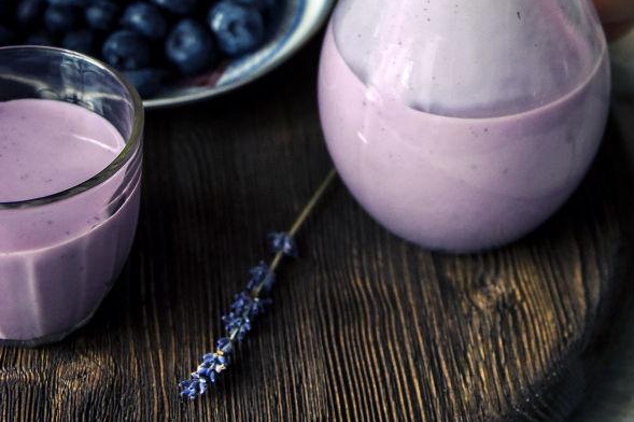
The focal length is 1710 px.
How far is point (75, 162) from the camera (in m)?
0.616
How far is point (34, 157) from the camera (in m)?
0.614
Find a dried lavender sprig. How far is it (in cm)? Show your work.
Pixel: (250, 301)
Endpoints: (188, 397), (333, 168)
Span in the image = √((333 - 188)² + (397 - 168)²) = 271 px
Actual span ≈ 9.8 cm
Depth = focal length · actual span / span in the image = 1710 · 9.8 / 271 = 61.8 cm
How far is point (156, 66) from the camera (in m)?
0.713
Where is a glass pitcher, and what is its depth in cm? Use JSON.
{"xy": [465, 33], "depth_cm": 58.9}
